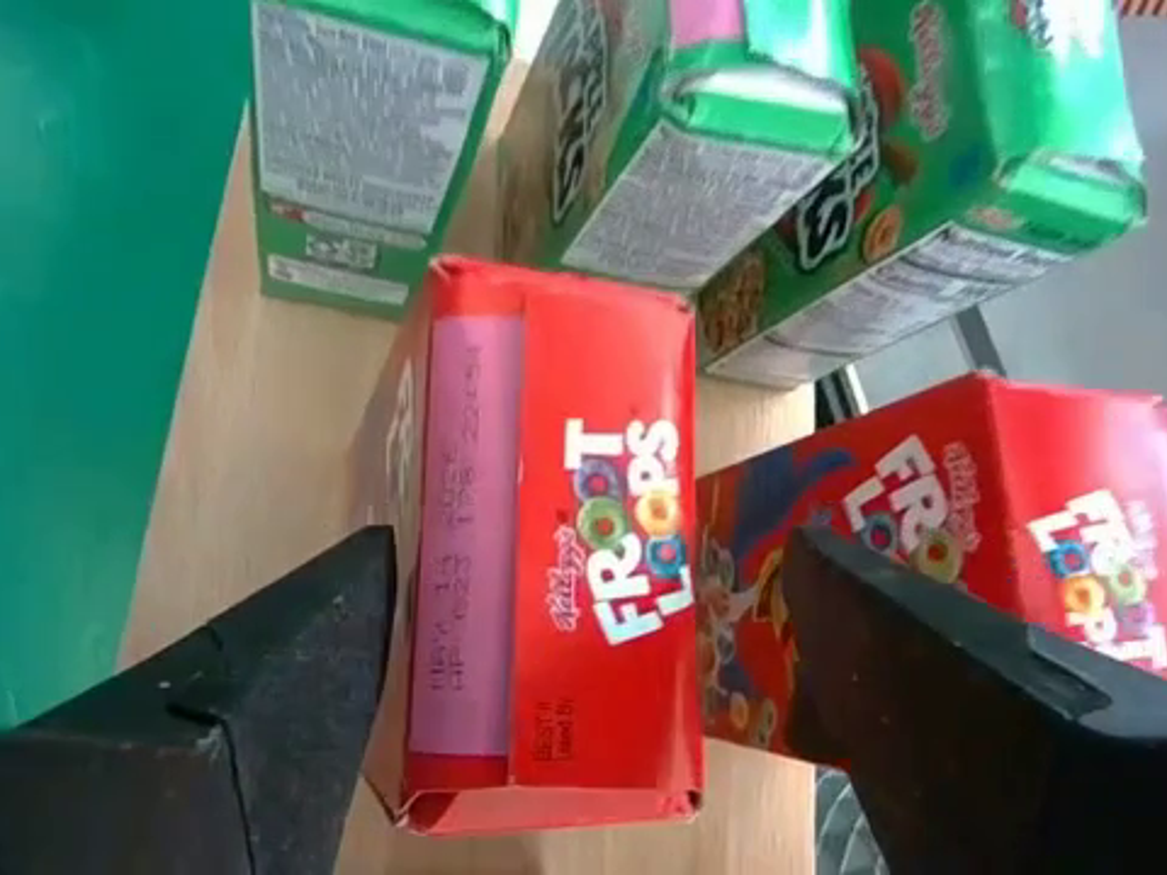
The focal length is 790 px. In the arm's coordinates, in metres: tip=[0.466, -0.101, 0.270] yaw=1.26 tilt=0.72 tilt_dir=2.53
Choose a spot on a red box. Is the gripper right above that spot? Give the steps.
Red box: at (521, 453)
Where the gripper would land: (609, 566)
Gap right in the picture ≈ -0.014 m
Gap up in the picture ≈ 0.012 m
Picture right, in the arm's axes = (cos(yaw), sin(yaw)) = (cos(1.26), sin(1.26)) = (0.306, 0.952)
Picture up, in the arm's axes = (-sin(yaw), cos(yaw)) = (-0.952, 0.306)
Move = gap right * picture right + gap up * picture up = -0.014 * (0.306, 0.952) + 0.012 * (-0.952, 0.306) = (-0.016, -0.010) m
New position = tip + move = (0.466, -0.101) + (-0.016, -0.010) = (0.450, -0.111) m
Length of the move = sqrt((-0.016)^2 + (-0.010)^2) = 0.019 m
Lined up (within 0.02 m)? 0.019 < 0.02, so yes
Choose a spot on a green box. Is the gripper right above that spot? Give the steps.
Green box: at (375, 71)
Where the gripper would land: (609, 566)
Gap right in the picture ≈ -0.037 m
Gap up in the picture ≈ 0.079 m
Picture right, in the arm's axes = (cos(yaw), sin(yaw)) = (cos(1.26), sin(1.26)) = (0.306, 0.952)
Picture up, in the arm's axes = (-sin(yaw), cos(yaw)) = (-0.952, 0.306)
Move = gap right * picture right + gap up * picture up = -0.037 * (0.306, 0.952) + 0.079 * (-0.952, 0.306) = (-0.087, -0.011) m
New position = tip + move = (0.466, -0.101) + (-0.087, -0.011) = (0.379, -0.112) m
Length of the move = sqrt((-0.087)^2 + (-0.011)^2) = 0.088 m
Lined up (within 0.02 m)? 0.088 >= 0.02, so no
